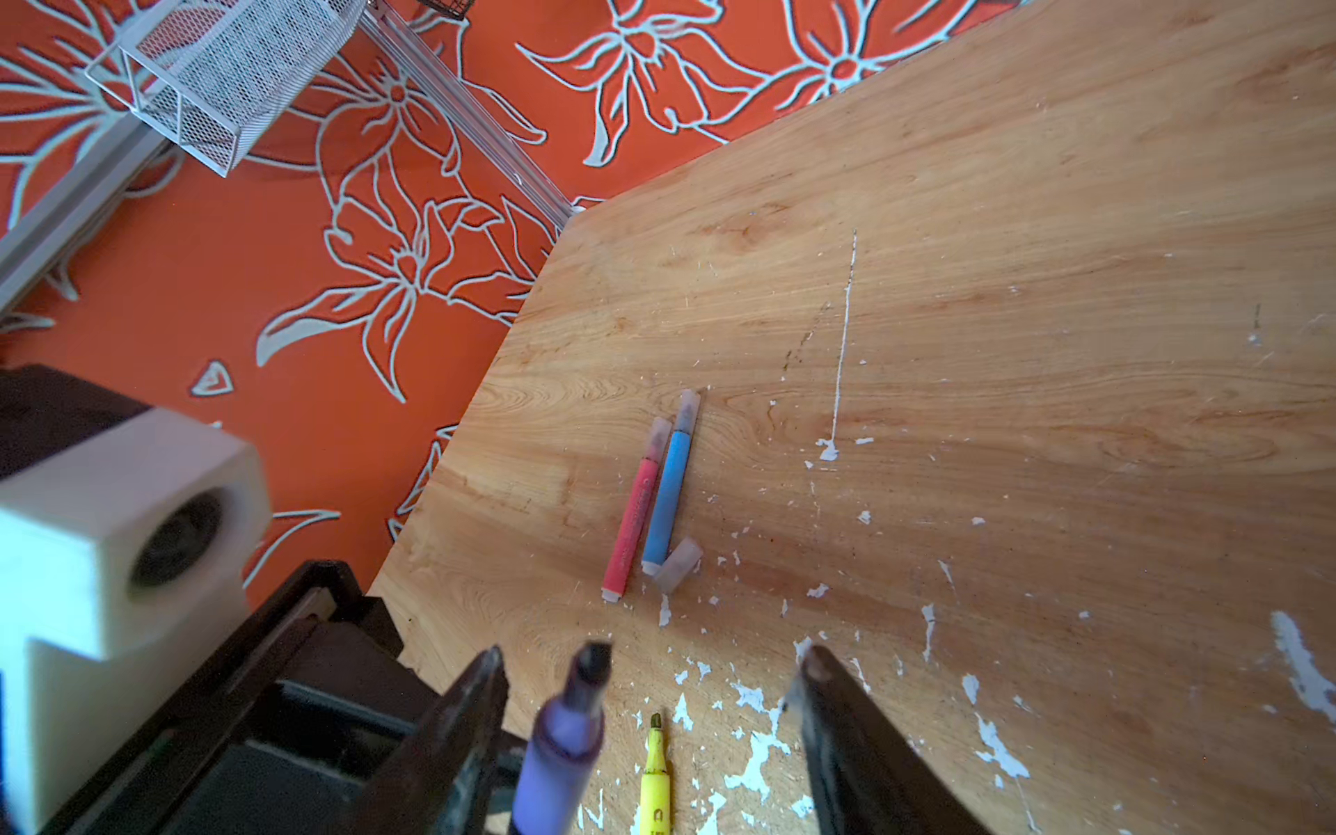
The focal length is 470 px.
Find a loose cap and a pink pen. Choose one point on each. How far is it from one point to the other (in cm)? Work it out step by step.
Loose cap: at (680, 564), depth ≈ 30.7 cm
Pink pen: at (635, 518), depth ≈ 34.9 cm
Offset across the image ≈ 3.6 cm
Depth offset = 34.9 - 30.7 = 4.2 cm
Straight-line distance = √(offset across the image² + depth offset²) = √(3.6² + 4.2²) = 5.5 cm
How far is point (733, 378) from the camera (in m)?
0.366
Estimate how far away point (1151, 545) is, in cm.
17.7
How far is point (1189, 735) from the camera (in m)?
0.152
